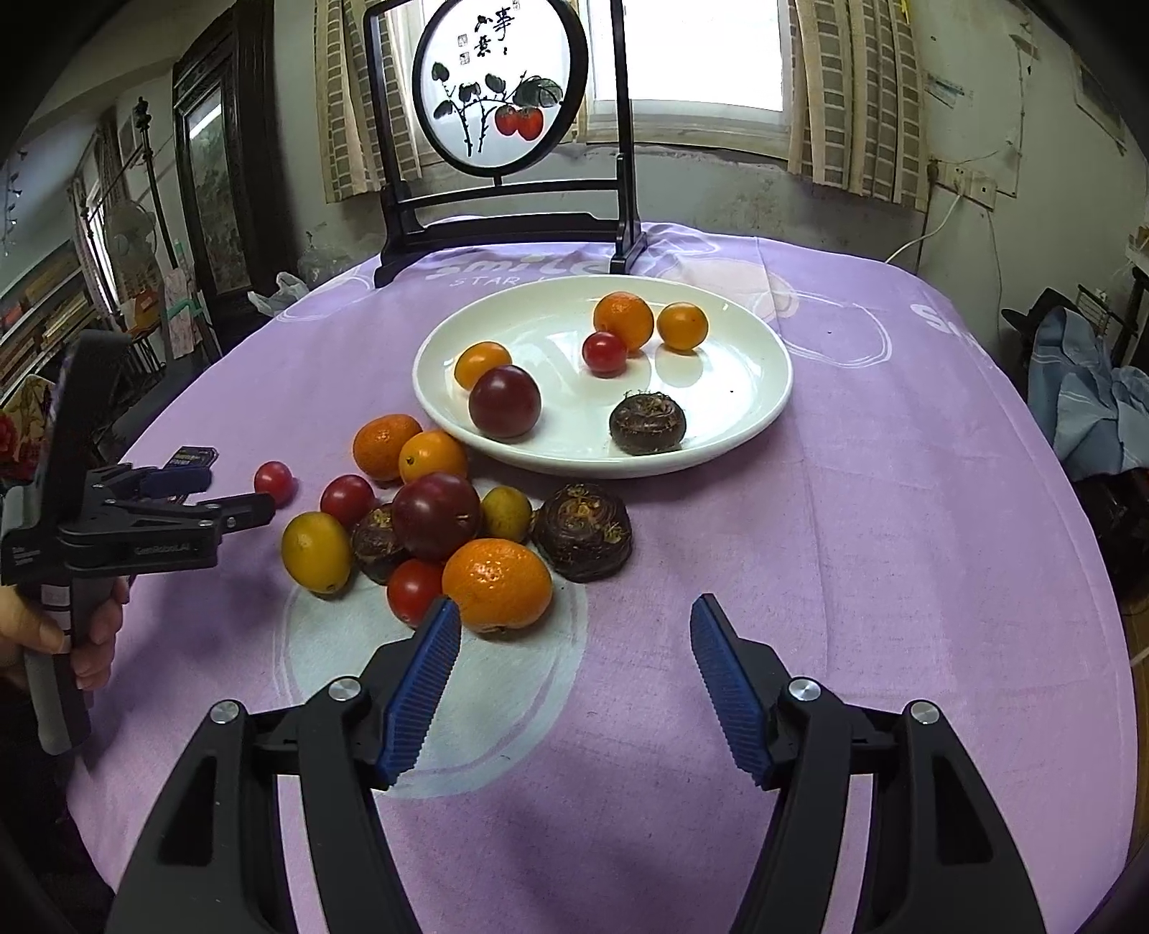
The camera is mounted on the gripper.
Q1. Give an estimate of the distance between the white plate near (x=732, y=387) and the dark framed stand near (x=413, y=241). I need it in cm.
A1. Roughly 53.6cm.

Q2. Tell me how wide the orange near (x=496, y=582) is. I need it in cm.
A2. Roughly 4.3cm.

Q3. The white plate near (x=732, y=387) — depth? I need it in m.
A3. Roughly 0.285m.

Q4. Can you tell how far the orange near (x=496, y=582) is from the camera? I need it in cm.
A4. Roughly 15.7cm.

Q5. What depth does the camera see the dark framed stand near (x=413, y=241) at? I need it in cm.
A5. Roughly 55.6cm.

